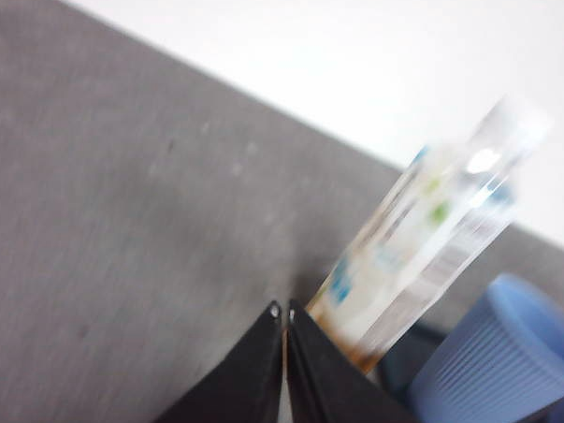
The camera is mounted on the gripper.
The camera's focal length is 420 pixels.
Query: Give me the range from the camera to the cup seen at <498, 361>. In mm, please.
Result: 282 millimeters
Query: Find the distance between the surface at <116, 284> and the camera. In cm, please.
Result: 30.6 centimeters
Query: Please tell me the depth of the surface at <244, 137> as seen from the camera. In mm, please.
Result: 618 millimeters
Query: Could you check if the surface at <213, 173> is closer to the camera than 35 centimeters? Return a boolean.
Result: false
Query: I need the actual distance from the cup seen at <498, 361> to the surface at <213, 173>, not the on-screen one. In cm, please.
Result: 33.9 centimeters
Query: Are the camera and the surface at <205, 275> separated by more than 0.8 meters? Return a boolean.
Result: false
